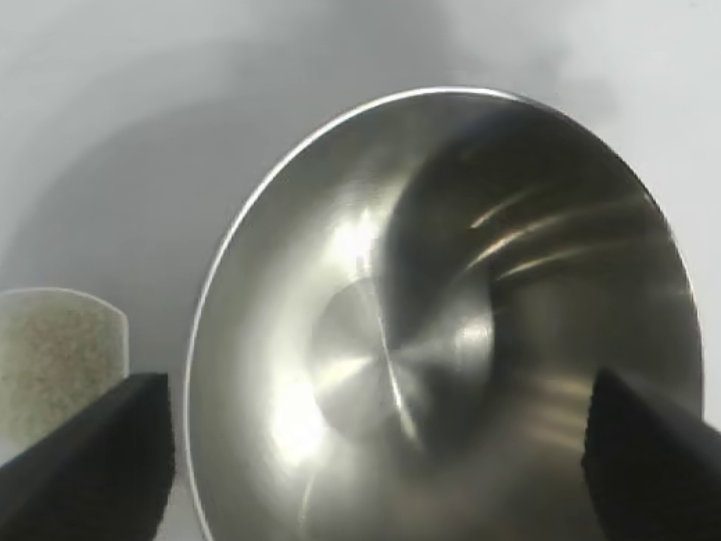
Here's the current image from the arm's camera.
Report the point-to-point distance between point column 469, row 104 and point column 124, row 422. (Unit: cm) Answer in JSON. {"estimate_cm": 19.6}
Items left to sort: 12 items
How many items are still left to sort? 12 items
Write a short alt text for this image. A shiny metal bowl seen from above between two dark gripper fingers, with a speckled object at the left.
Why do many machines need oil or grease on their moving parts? It reduces friction, so the parts move smoothly and wear out more slowly.
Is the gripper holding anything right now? Nothing that can be clearly seen
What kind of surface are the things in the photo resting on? A plain white surface
